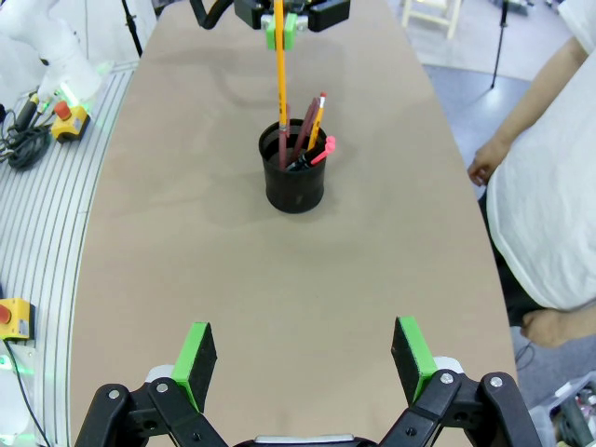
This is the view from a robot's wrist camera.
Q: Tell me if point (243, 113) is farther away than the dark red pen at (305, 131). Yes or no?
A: Yes
